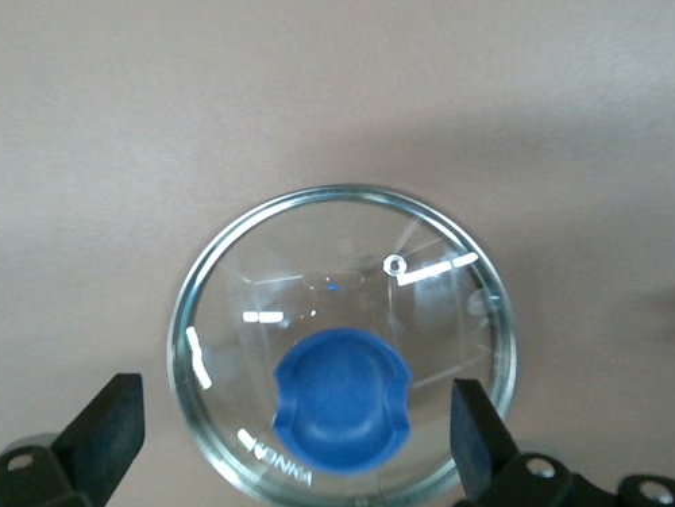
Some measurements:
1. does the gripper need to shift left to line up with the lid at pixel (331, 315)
No.
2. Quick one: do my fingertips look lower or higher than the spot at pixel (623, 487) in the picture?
The fingertips are higher in the picture.
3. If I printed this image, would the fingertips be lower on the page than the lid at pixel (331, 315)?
Yes.
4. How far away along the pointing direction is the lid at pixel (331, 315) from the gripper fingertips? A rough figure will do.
Around 0.10 meters to go.
